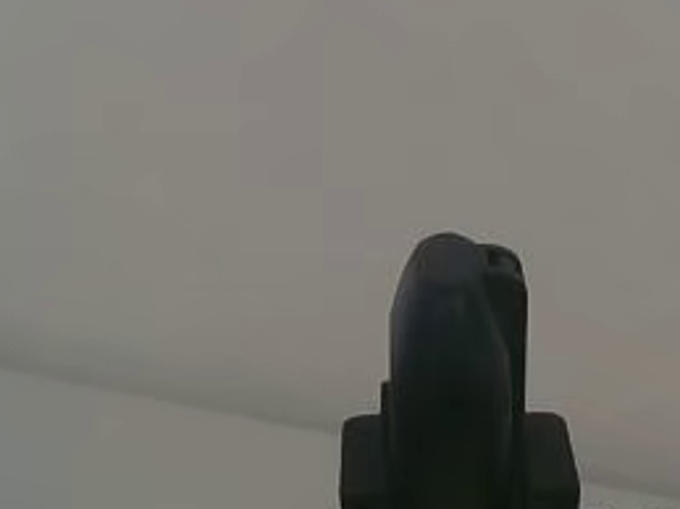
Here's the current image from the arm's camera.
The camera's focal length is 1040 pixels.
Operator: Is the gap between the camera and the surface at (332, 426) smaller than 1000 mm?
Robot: yes
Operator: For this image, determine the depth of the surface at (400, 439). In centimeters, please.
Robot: Estimated at 15.1 cm.
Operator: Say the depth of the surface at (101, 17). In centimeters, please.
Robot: Close to 56.2 cm.
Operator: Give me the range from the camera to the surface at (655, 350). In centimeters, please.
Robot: Depth: 46.6 cm.
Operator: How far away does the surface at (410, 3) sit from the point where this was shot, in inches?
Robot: Close to 18.4 in.
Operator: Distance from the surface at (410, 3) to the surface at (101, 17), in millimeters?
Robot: Around 187 mm.
